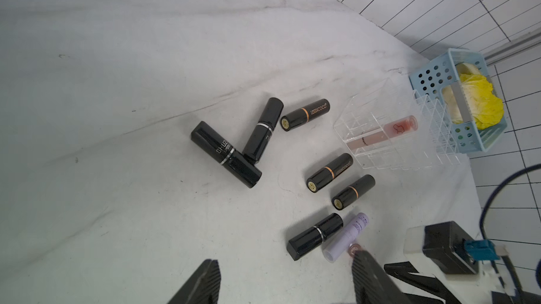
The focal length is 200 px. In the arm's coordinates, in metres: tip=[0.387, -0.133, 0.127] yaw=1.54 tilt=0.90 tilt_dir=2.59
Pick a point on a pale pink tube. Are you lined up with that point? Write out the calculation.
Pale pink tube: pixel (404, 125)
Where the gripper would land if it went straight down: (211, 240)
Offset right in the image ≈ 0.197 m
Offset up in the image ≈ 0.118 m
Image right, in the arm's axes = (cos(yaw), sin(yaw)) = (cos(1.54), sin(1.54)) = (0.031, 1.000)
Image up, in the arm's axes = (-sin(yaw), cos(yaw)) = (-1.000, 0.031)
Move = offset right × image right + offset up × image up = 0.197 × (0.031, 1.000) + 0.118 × (-1.000, 0.031) = (-0.112, 0.201) m
Goal = tip + move = (0.387, -0.133) + (-0.112, 0.201) = (0.275, 0.068) m
Length of the move = √((-0.112)² + 0.201²) = 0.230 m
Lined up (within 0.02 m)? 0.230 ≥ 0.02, so no
